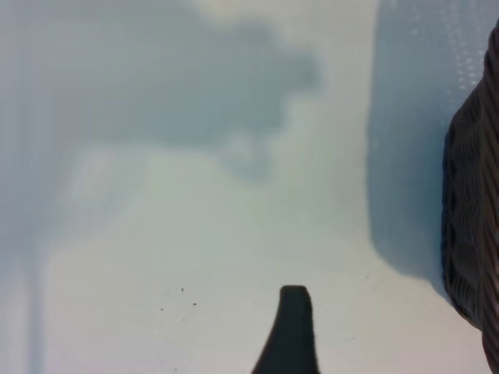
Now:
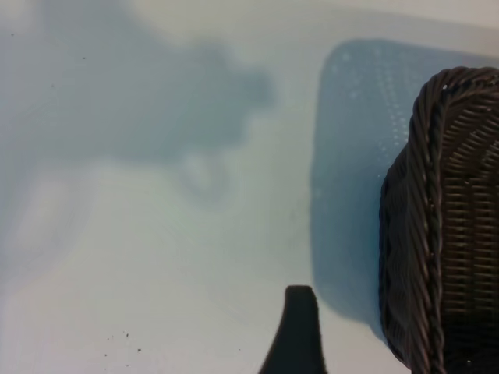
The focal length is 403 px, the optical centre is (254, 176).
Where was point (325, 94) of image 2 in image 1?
[382, 35]
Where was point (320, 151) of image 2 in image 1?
[376, 99]
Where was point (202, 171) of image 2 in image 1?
[251, 125]
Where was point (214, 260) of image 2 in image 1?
[266, 216]
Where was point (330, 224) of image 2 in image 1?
[389, 177]
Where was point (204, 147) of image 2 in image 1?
[252, 99]
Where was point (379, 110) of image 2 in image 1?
[443, 50]
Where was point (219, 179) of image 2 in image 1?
[269, 133]
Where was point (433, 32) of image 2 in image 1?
out of view
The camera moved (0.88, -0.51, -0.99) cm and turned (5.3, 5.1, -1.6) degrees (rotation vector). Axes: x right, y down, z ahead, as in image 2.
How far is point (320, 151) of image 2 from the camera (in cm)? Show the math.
Match in image 1: (376, 99)
Lens distortion: small
Corrected for the turn = (376, 99) rotated by (-5.3, -5.1, 1.6) degrees = (338, 141)
Shift in x = 338 − 320 = 18 px
Pixels from centre = 338 − 254 = 84 px
Depth = (focal length × move right − pixels from centre × move ahead) / shift = (403 × 0.88 − 84 × (-0.99)) / 18 = (354.64 − (-83.16)) / 18 = 437.8 / 18 = 24.3 cm
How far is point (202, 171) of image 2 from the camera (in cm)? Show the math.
Match in image 1: (251, 125)
Lens distortion: small
Corrected for the turn = (251, 125) rotated by (-5.3, -5.1, 1.6) degrees = (216, 162)
Shift in x = 216 − 202 = 14 px
Pixels from centre = 216 − 254 = -38 px
Depth = (focal length × move right − pixels from centre × move ahead) / shift = (403 × 0.88 − (-38) × (-0.99)) / 14 = (354.64 − 37.62) / 14 = 317.02 / 14 = 22.6 cm
